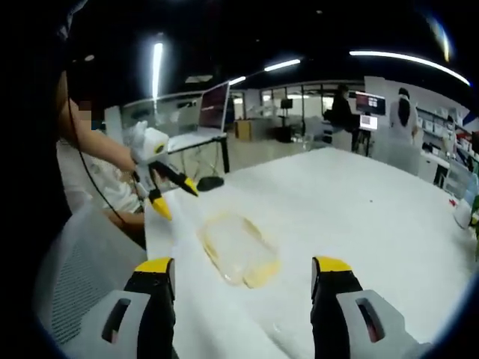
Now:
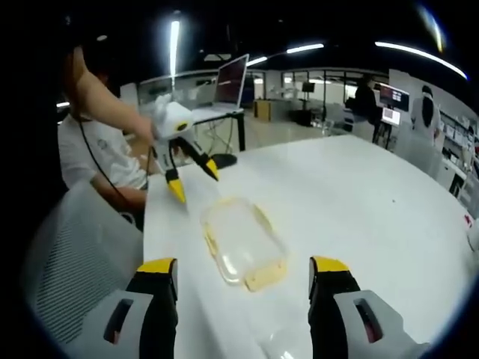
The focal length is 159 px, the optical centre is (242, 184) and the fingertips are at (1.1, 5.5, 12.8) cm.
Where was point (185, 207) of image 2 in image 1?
[183, 226]
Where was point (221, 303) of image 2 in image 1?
[225, 300]
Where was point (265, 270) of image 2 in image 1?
[261, 271]
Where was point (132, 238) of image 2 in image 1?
[137, 255]
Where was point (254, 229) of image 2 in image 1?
[246, 238]
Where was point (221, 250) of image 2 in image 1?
[221, 257]
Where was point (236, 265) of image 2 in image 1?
[234, 269]
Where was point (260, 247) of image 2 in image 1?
[254, 253]
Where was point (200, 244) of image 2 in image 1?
[201, 254]
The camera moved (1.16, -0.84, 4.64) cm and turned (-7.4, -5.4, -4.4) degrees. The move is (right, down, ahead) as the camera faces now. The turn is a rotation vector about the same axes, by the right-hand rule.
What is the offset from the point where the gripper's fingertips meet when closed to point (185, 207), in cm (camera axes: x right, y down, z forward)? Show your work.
Same point in image 1: (183, 226)
Lens distortion: too large to triangulate
Depth by eye ≈ 33.5 cm
Right of the camera ≈ -12.7 cm
Down from the camera ≈ 5.2 cm
Offset = (right, down, depth) - fingertips = (-12.7, 5.2, 33.5) - (1.1, 5.5, 12.8) = (-13.8, -0.3, 20.7) cm
Between the fingers? no
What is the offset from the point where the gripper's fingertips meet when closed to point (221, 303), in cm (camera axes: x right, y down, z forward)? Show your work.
Same point in image 1: (225, 300)
Lens distortion: large, but it has little effect on this depth
Without the rotation = (225, 300) rotated by (7.4, 5.4, 4.4) degrees = (233, 269)
Shift in y = 269 - 303 = -34 px
Pixels from centre = 269 - 184 = 85 px
Depth = (focal length · move down - pixels from centre · move ahead) / shift = (159 · (-0.84) - 85 · 4.64) / (-34) = (-133.56 - 394.4) / (-34) = -527.96 / (-34) = 15.5 cm
Right of the camera ≈ -2.6 cm
Down from the camera ≈ 14.8 cm
Offset = (right, down, depth) - fingertips = (-2.6, 14.8, 15.5) - (1.1, 5.5, 12.8) = (-3.7, 9.3, 2.7) cm
Between the fingers? no
